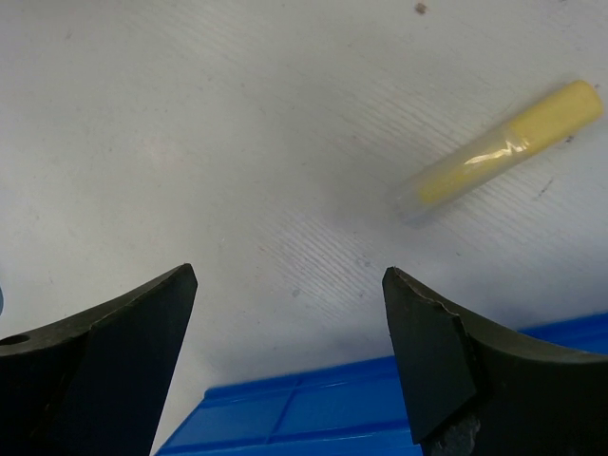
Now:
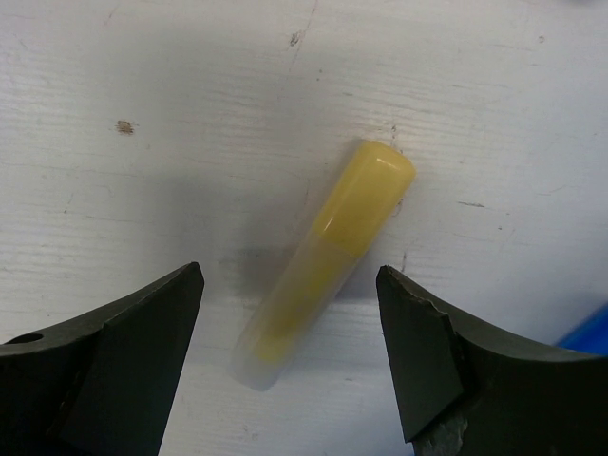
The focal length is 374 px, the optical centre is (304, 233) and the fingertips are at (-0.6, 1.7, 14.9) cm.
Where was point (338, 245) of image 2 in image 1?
[521, 138]
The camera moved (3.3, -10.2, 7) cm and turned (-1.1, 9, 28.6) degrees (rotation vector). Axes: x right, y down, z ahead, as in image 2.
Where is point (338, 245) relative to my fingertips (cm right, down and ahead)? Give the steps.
Match in image 1: (521, 138)
Lens distortion: small
Corrected for the turn = (521, 138) rotated by (1.1, -9, -28.6) degrees = (384, 63)
Disparity in y = 63 - 245 = -182 px
Pixels from centre = 63 - 233 = -170 px
Depth = (focal length * move down - pixels from centre * move ahead) / disparity = (374 * (-10.2) - (-170) * 7) / (-182) = (-3814.8 - (-1190)) / (-182) = -2624.8 / (-182) = 14.4 cm
Right of the camera = (x - centre x) * depth / focal length = (338 - 304) * 14.4 / 374 = 1.3 cm
Down from the camera = (y - centre y) * depth / focal length = (245 - 233) * 14.4 / 374 = 0.5 cm
Offset = (right, down, depth) - fingertips = (1.3, 0.5, 14.4) - (-0.6, 1.7, 14.9) = (1.9, -1.2, -0.5) cm
If I closed now, would that point be between the fingertips? maybe
